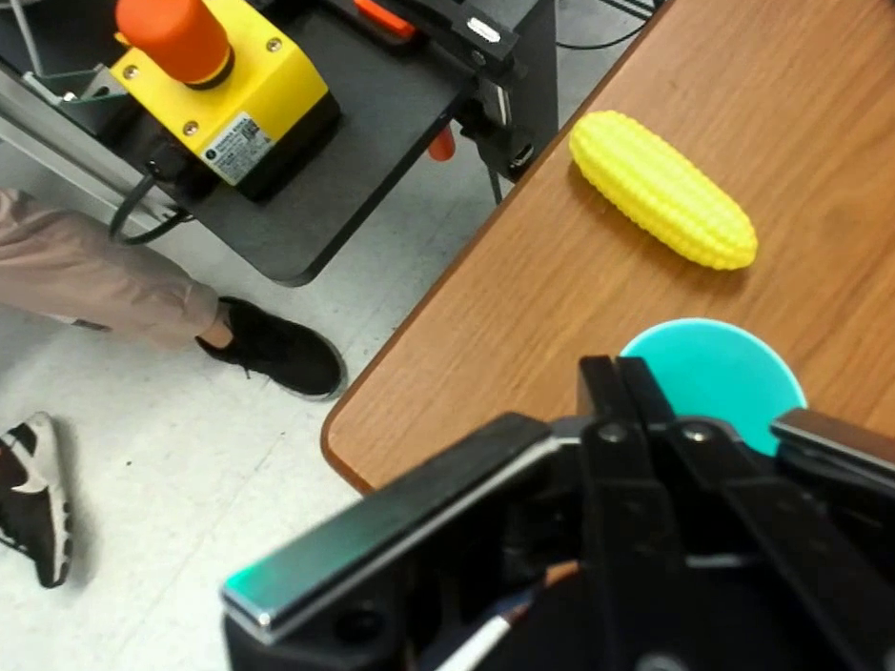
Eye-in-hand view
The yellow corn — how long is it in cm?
about 9.2 cm

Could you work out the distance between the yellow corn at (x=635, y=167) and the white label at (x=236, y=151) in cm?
about 19.5 cm

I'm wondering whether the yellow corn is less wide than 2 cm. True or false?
false

